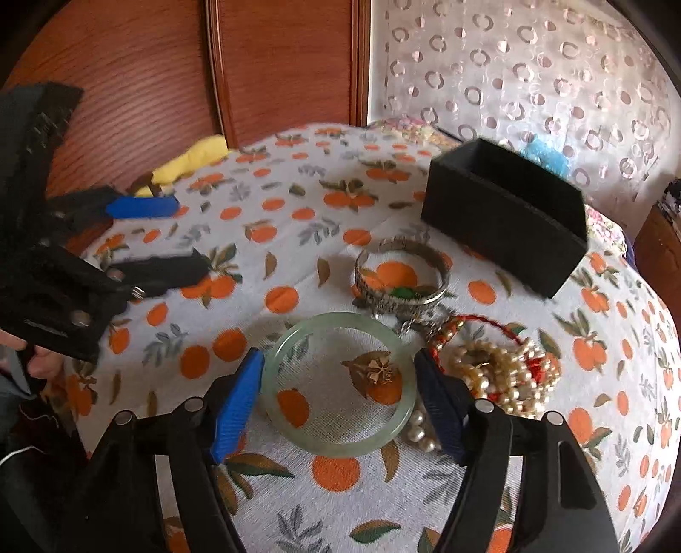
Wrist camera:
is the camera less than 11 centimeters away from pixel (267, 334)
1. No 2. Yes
1.

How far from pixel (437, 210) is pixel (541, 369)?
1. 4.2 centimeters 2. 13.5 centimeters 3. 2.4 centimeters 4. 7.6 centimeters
2.

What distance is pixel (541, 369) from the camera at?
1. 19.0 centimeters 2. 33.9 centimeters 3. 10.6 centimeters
3.

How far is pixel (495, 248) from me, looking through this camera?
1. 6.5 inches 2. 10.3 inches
1.

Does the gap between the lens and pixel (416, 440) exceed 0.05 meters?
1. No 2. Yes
2.

